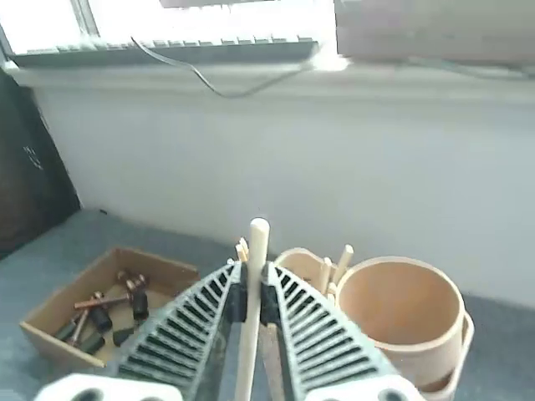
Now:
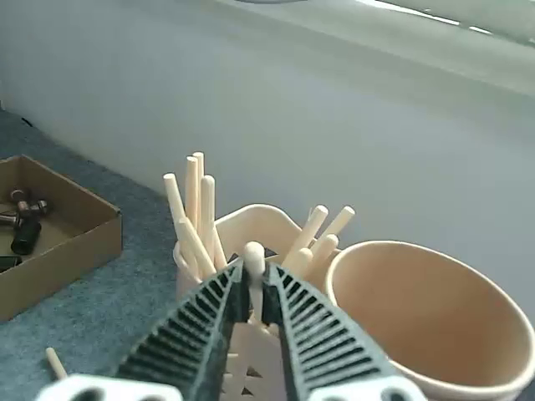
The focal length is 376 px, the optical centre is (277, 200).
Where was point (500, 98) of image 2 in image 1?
[455, 106]
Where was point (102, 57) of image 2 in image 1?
[148, 151]
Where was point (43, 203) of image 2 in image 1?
[142, 277]
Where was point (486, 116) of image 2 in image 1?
[450, 121]
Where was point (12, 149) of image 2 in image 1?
[103, 240]
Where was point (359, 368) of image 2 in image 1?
on the gripper
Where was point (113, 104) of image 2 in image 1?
[166, 183]
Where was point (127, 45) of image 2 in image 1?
[164, 139]
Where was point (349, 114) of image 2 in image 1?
[345, 146]
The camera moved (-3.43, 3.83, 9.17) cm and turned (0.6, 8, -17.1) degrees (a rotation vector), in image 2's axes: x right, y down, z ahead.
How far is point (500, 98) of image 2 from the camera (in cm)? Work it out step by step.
In image 1: (455, 106)
Lens distortion: small
Without the rotation = (455, 106) rotated by (-0.6, -8, 17.1) degrees = (412, 161)
Parallax in x = 412 - 500 = -88 px
Pixels from centre = 412 - 277 = 135 px
Depth = (focal length * move right - pixels from centre * move ahead) / parallax = (376 * (-3.43) - 135 * 9.17) / (-88) = (-1289.68 - 1237.95) / (-88) = -2527.63 / (-88) = 28.7 cm
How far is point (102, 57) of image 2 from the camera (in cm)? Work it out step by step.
In image 1: (148, 151)
Lens distortion: small
Without the rotation = (148, 151) rotated by (-0.6, -8, 17.1) degrees = (108, 106)
Parallax in y = 106 - 57 = 49 px
Pixels from centre = 106 - 200 = -94 px
Depth = (focal length * move down - pixels from centre * move ahead) / parallax = (376 * 3.83 - (-94) * 9.17) / 49 = (1440.08 - (-861.98)) / 49 = 2302.06 / 49 = 47.0 cm
